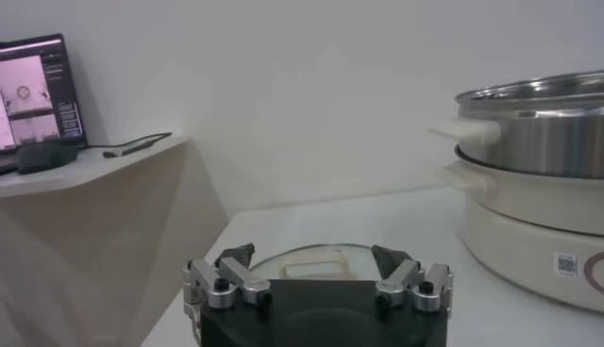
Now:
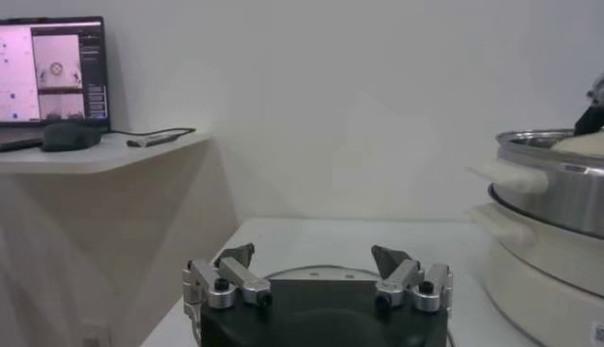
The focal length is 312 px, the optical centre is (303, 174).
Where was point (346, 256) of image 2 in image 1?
[334, 234]
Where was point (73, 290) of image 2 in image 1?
[77, 310]
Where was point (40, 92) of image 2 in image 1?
[10, 118]
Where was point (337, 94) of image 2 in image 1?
[305, 79]
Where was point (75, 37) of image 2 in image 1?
[37, 58]
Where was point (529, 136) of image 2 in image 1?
[488, 93]
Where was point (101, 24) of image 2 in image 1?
[61, 41]
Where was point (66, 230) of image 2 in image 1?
[60, 252]
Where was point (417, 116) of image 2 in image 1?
[385, 90]
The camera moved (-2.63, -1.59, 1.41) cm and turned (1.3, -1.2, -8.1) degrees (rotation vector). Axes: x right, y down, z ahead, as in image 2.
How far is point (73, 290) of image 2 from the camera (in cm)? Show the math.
In image 1: (77, 310)
Lens distortion: small
Corrected for the turn = (77, 310) rotated by (-1.3, 1.2, 8.1) degrees = (68, 284)
Parallax in y = 284 - 290 = -6 px, too small to triangulate
Depth by eye ≈ 88.2 cm
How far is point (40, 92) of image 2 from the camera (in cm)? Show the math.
In image 1: (10, 118)
Lens distortion: small
Corrected for the turn = (10, 118) rotated by (-1.3, 1.2, 8.1) degrees = (33, 87)
Parallax in x = 33 - 40 = -7 px, too small to triangulate
Depth by eye ≈ 70.8 cm
